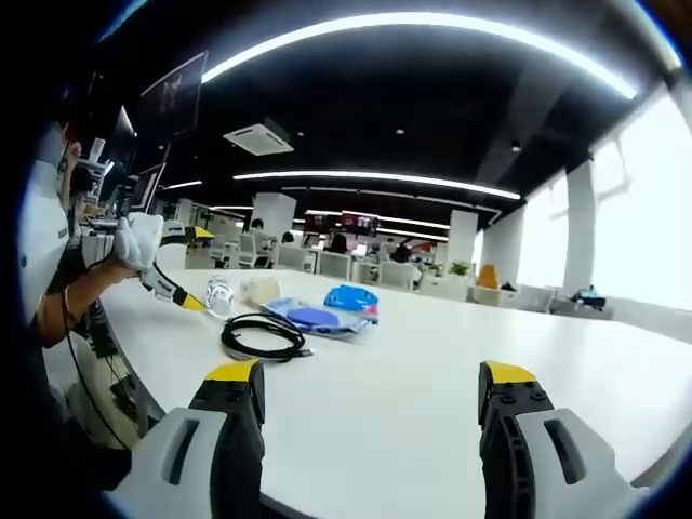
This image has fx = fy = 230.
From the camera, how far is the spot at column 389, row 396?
226 millimetres.
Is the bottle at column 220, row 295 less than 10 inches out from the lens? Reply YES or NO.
NO.
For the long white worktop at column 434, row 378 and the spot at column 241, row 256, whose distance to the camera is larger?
The spot at column 241, row 256.
